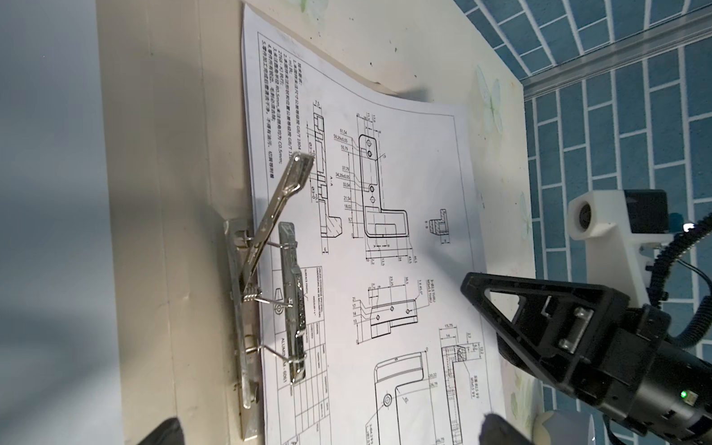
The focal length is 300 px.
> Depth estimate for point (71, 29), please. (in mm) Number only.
105
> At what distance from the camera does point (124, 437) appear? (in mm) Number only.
98
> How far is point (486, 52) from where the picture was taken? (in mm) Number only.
497
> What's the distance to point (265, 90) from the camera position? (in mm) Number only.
168
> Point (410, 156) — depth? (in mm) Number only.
283
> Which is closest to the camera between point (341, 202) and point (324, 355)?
point (324, 355)
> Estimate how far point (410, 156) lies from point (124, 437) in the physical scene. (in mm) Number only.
262
